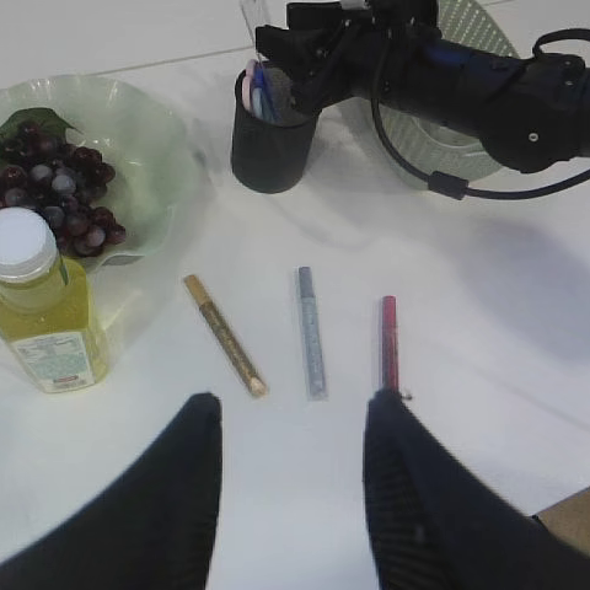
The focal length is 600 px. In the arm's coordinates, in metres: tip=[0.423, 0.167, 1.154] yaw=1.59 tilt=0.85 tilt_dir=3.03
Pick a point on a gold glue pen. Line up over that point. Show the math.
Gold glue pen: at (210, 312)
Spot straight below the gripper: (209, 545)
Gap right in the picture: about -0.011 m
Gap up in the picture: about 0.190 m
Picture right, in the arm's axes = (cos(yaw), sin(yaw)) = (cos(1.59), sin(1.59)) = (-0.019, 1.000)
Picture up, in the arm's axes = (-sin(yaw), cos(yaw)) = (-1.000, -0.019)
Move = gap right * picture right + gap up * picture up = -0.011 * (-0.019, 1.000) + 0.190 * (-1.000, -0.019) = (-0.190, -0.015) m
New position = tip + move = (0.423, 0.167) + (-0.190, -0.015) = (0.233, 0.152) m
Distance to move = sqrt((-0.190)^2 + (-0.015)^2) = 0.191 m
Lined up before moving (within 0.02 m)? 0.191 >= 0.02, so no
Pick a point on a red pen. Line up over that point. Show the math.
Red pen: at (390, 381)
Spot straight below the gripper: (209, 545)
Gap right in the picture: about 0.151 m
Gap up in the picture: about 0.133 m
Picture right, in the arm's axes = (cos(yaw), sin(yaw)) = (cos(1.59), sin(1.59)) = (-0.019, 1.000)
Picture up, in the arm's axes = (-sin(yaw), cos(yaw)) = (-1.000, -0.019)
Move = gap right * picture right + gap up * picture up = 0.151 * (-0.019, 1.000) + 0.133 * (-1.000, -0.019) = (-0.136, 0.148) m
New position = tip + move = (0.423, 0.167) + (-0.136, 0.148) = (0.287, 0.315) m
Distance to move = sqrt((-0.136)^2 + 0.148^2) = 0.201 m
Lined up before moving (within 0.02 m)? 0.201 >= 0.02, so no
